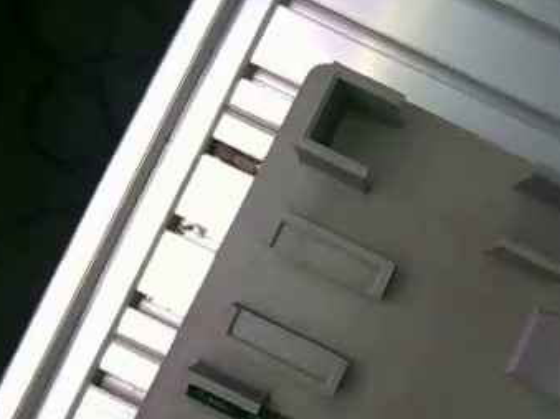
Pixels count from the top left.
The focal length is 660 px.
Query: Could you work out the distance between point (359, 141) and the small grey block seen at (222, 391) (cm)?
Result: ~12.6 centimetres
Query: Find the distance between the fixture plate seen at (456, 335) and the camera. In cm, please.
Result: ~28.7 centimetres
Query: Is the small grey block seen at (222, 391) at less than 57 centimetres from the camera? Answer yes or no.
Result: Yes
